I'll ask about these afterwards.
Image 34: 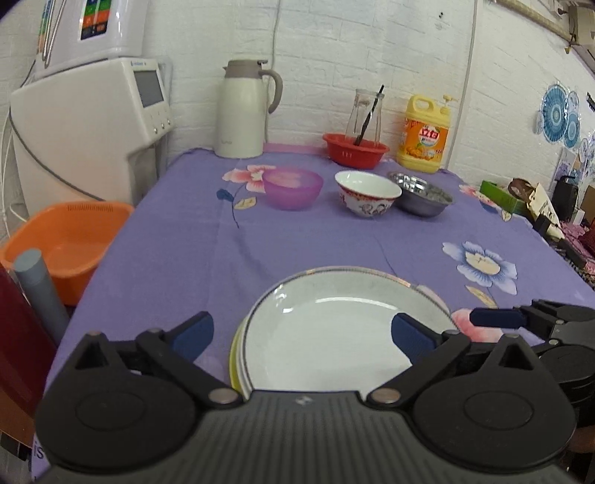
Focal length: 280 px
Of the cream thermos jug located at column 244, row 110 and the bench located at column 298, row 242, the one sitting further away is the cream thermos jug.
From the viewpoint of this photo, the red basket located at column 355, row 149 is 647mm away.
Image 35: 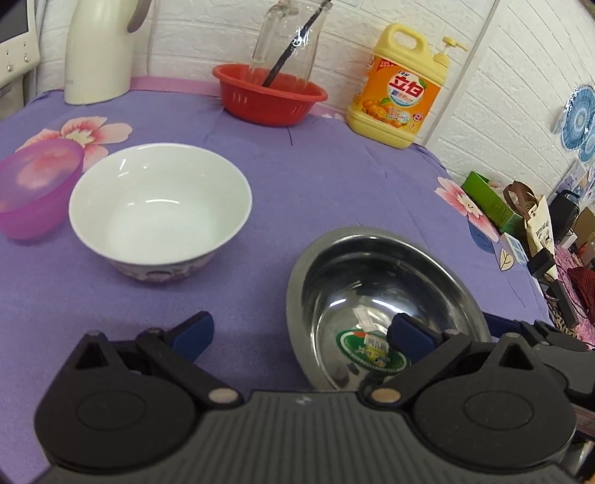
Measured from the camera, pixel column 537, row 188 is 843mm away.
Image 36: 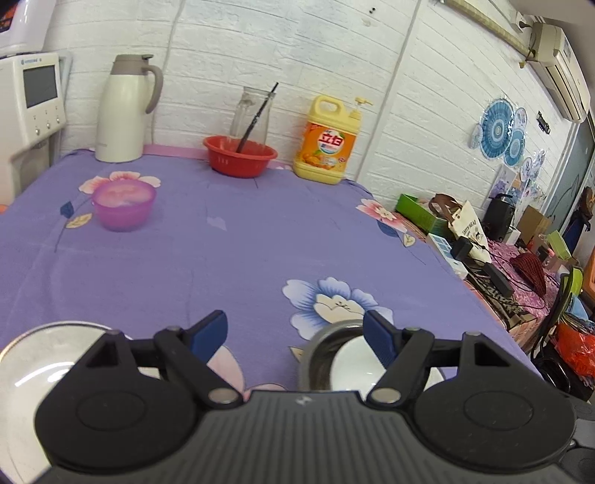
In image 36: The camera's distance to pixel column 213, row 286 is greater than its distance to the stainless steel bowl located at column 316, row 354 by 90mm.
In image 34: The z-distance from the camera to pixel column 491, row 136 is 877mm.
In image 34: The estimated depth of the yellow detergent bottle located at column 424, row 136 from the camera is 734mm.
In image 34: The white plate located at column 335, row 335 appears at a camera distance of 217mm.
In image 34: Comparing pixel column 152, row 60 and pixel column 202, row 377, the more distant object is pixel column 152, row 60.
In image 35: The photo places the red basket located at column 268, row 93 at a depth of 317mm.
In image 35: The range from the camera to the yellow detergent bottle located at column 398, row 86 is 415mm.
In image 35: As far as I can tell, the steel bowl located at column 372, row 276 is 185mm from the camera.
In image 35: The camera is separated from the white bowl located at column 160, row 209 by 181mm.
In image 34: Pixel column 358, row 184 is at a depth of 489mm.
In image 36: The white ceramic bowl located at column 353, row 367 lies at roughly 204mm from the camera.
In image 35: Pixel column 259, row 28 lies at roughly 391mm from the camera.
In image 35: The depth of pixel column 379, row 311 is 178mm.
